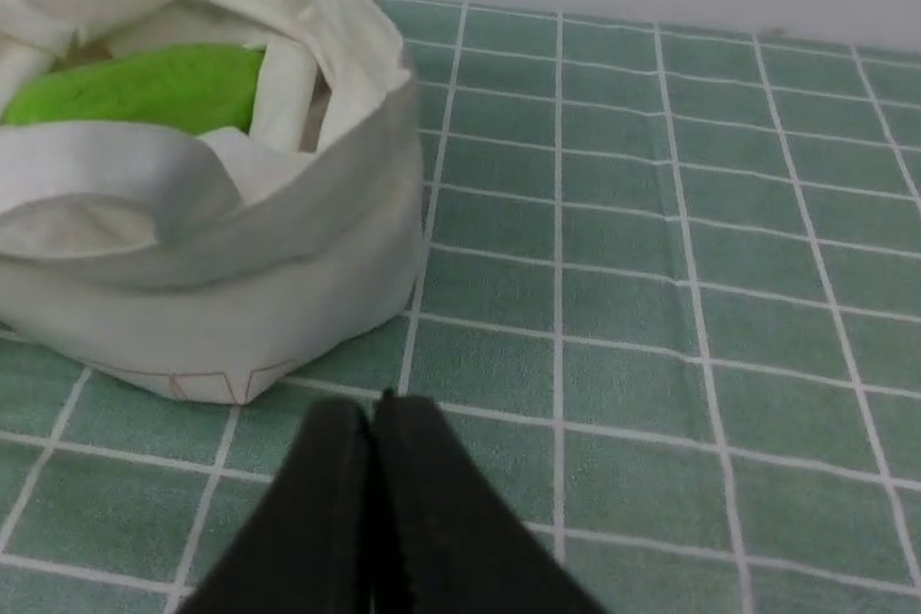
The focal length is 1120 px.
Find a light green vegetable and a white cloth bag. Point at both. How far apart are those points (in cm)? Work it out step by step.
Light green vegetable: at (183, 85), depth ≈ 42.0 cm
White cloth bag: at (189, 258), depth ≈ 29.7 cm
Offset in the image plane ≈ 5.9 cm
Depth offset = 42.0 - 29.7 = 12.3 cm
Total distance = √(offset in the image plane² + depth offset²) = √(5.9² + 12.3²) = 13.6 cm
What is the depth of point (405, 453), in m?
0.092
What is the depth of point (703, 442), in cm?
36.2
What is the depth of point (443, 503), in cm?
8.3
